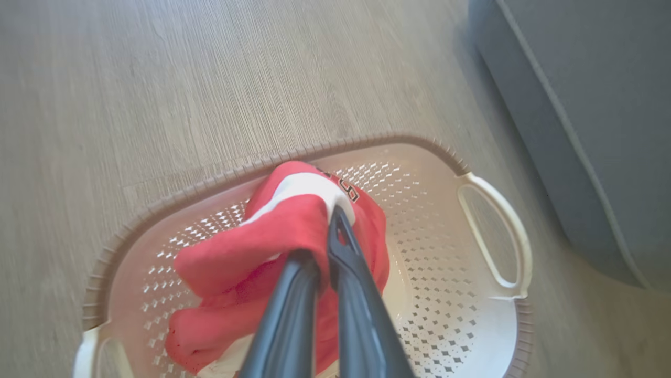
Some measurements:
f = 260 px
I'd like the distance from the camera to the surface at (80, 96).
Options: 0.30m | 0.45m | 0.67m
0.30m

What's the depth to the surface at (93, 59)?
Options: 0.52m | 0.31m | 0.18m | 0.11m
0.31m

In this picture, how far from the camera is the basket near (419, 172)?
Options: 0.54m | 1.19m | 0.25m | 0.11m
0.25m

